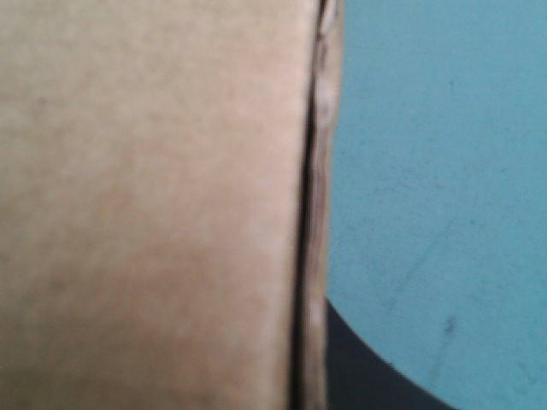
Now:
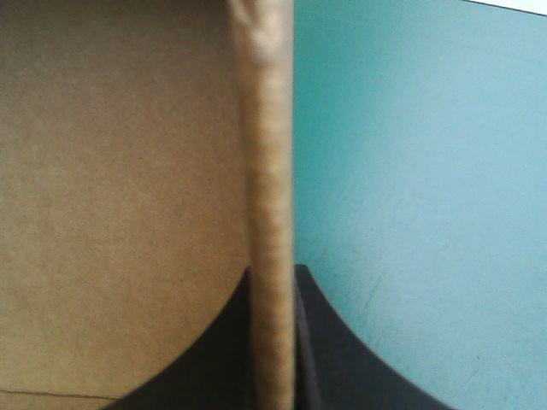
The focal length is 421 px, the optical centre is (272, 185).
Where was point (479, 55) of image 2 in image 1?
out of view
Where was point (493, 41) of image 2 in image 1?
out of view
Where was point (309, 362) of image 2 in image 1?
on the gripper
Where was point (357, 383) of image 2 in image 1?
on the gripper
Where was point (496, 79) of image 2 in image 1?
out of view
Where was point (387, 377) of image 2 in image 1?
on the gripper
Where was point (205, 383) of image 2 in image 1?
on the gripper
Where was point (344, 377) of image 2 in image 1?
on the gripper
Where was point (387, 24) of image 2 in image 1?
out of view
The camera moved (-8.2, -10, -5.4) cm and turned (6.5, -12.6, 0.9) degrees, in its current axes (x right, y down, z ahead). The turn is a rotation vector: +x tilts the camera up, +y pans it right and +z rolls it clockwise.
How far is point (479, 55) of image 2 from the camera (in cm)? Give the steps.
In image 1: out of view, so can't triangulate
Depth: about 39.1 cm
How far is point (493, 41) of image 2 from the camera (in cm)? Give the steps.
In image 1: out of view, so can't triangulate
Depth: about 39.5 cm
